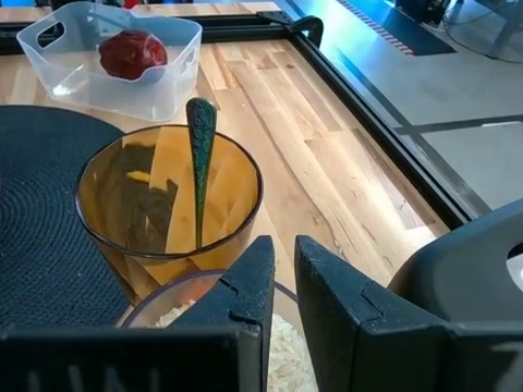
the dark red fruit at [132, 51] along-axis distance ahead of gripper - 16 inches.
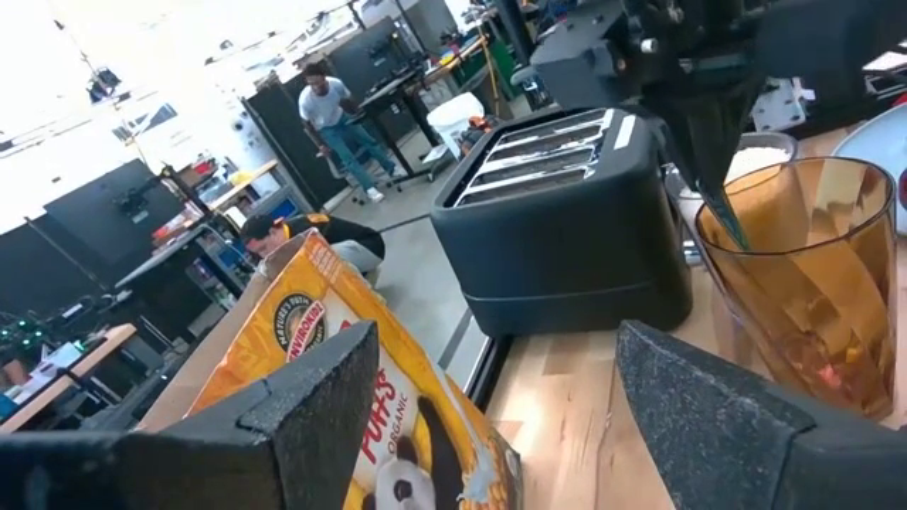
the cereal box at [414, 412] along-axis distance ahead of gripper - 6 inches.
